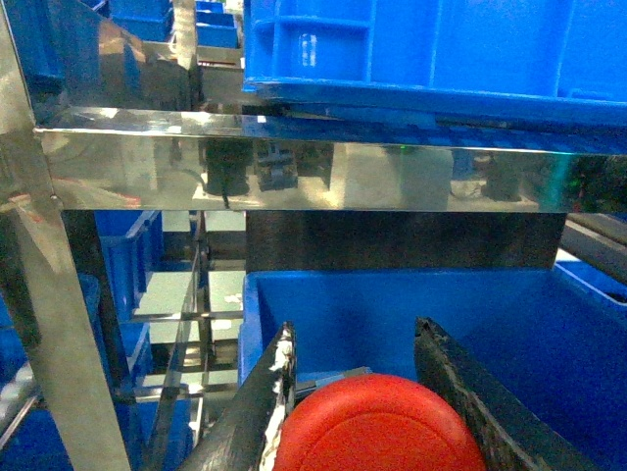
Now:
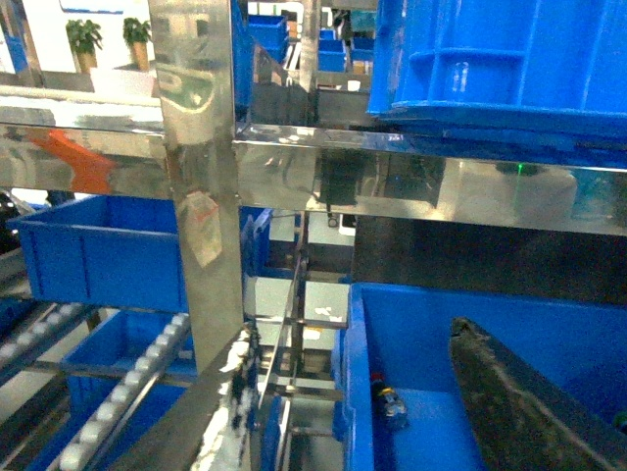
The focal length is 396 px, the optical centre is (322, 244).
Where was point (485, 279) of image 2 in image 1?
[379, 256]
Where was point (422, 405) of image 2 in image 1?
hidden
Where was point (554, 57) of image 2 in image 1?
[401, 30]
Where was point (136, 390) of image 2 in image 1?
[4, 423]
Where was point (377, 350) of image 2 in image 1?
hidden
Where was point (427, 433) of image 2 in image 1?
hidden
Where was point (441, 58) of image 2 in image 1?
[282, 27]
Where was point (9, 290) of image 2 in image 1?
out of view
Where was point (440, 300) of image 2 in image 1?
[337, 281]
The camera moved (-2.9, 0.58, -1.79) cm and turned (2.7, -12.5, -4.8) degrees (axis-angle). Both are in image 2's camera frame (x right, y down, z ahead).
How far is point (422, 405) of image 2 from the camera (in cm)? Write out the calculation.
Same point in image 1: hidden, so can't triangulate
Estimated depth ≈ 55.7 cm
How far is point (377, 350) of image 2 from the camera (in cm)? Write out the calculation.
Same point in image 1: hidden, so can't triangulate
Estimated depth ≈ 56.1 cm
